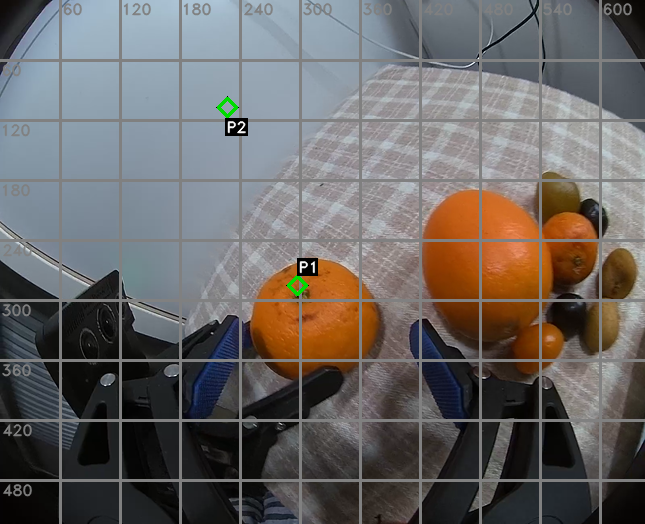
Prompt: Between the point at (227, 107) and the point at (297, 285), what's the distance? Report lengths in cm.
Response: 21.7 cm

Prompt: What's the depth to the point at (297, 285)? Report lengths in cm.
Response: 12.7 cm

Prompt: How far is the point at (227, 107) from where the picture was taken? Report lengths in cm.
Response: 21.8 cm

